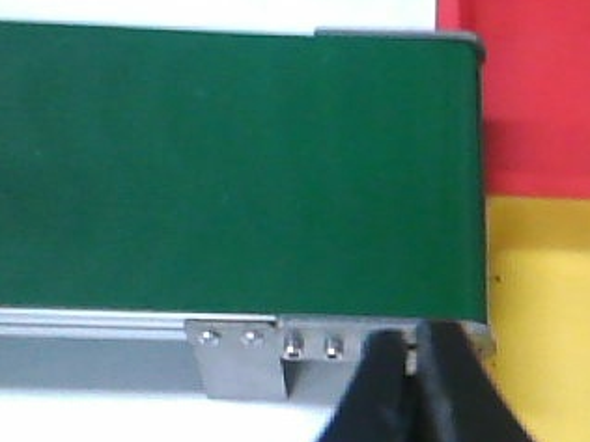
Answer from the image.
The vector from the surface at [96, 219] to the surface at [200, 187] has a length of 0.041 m.
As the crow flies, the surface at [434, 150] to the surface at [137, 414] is 0.164 m.
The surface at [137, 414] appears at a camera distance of 0.400 m.
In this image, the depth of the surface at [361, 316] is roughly 0.340 m.
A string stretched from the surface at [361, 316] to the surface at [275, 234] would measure 0.049 m.
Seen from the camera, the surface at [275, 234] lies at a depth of 0.362 m.
